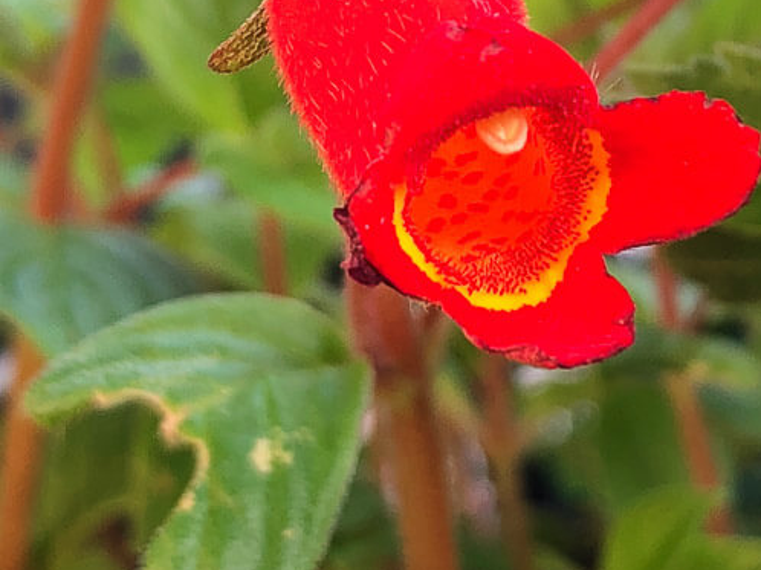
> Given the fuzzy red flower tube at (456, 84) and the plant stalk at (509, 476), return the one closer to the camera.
the fuzzy red flower tube
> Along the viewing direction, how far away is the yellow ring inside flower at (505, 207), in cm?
8.7 centimeters
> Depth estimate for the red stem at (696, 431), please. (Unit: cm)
16.1 centimeters
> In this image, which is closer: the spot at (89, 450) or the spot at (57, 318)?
the spot at (57, 318)
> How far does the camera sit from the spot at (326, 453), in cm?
10.0 centimeters
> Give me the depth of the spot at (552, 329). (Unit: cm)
8.3 centimeters
